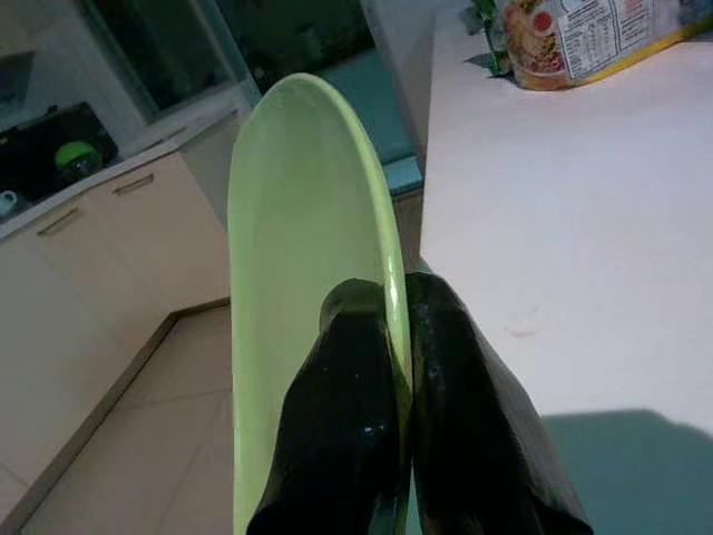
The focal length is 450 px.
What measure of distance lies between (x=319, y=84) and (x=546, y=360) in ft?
0.369

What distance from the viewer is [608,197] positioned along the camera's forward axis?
0.646 feet

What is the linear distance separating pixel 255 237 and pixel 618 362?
6.37 inches

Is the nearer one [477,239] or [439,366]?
[439,366]

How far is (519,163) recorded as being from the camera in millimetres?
261

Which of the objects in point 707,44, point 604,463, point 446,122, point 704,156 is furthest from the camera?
point 446,122

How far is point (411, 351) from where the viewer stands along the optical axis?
0.072 metres

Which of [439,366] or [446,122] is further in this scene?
[446,122]

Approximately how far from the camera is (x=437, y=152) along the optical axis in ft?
1.091

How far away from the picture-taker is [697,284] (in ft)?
0.456

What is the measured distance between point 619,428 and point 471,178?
7.16 inches

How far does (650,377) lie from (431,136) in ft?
0.924

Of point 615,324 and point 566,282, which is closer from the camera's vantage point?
point 615,324

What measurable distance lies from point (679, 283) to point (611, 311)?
0.022 m

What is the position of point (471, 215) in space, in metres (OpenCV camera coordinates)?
(0.060, -0.025, 0.232)

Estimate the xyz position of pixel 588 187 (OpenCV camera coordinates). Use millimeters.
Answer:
(110, -36, 210)

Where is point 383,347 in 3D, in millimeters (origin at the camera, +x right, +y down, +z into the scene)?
(4, 12, 66)

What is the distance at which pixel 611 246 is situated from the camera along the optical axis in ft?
0.560

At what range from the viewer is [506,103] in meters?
0.359

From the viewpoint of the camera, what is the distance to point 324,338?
2.73 inches

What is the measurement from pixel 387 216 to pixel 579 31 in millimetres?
296

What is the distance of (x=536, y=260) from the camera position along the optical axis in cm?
18.3

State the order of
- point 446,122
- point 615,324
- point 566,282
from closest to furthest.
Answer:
point 615,324, point 566,282, point 446,122
